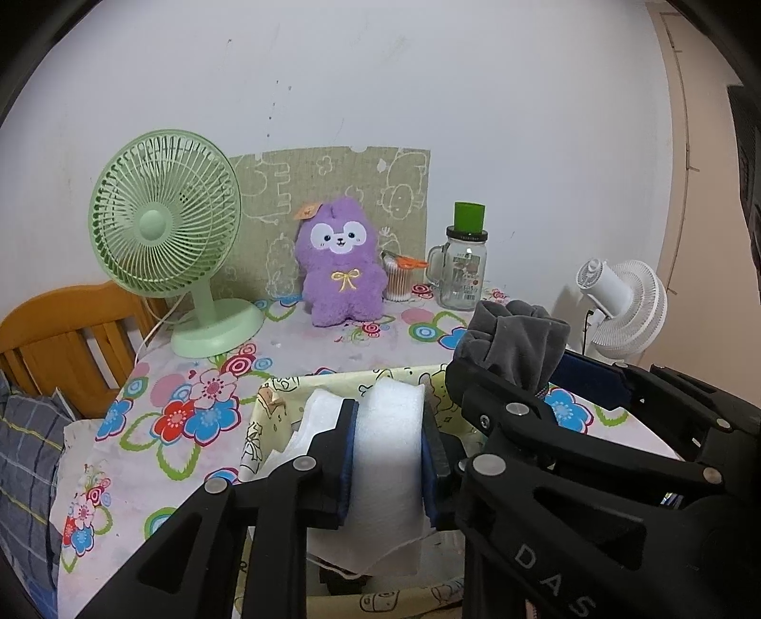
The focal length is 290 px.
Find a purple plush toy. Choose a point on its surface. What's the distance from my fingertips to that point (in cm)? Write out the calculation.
Where the fingertips would meet: pixel (382, 409), depth ≈ 13.1 cm
Purple plush toy: pixel (341, 266), depth ≈ 43.4 cm
Ahead = object depth - fingertip depth = 43.4 - 13.1 = 30.3 cm
Right of the fingertips ≈ -6.4 cm
Down from the fingertips ≈ -13.5 cm
Straight-line distance = √(ahead² + right² + down²) = √(30.3² + (-6.4)² + (-13.5)²) = 33.8 cm
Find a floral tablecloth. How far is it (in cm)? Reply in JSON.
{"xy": [157, 428], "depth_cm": 25.3}
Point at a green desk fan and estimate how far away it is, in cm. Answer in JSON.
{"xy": [167, 228], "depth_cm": 24.5}
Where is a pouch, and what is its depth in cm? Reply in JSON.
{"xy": [515, 343], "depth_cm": 11.1}
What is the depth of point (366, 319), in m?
0.465
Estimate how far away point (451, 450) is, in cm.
8.4
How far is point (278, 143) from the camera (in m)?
0.411
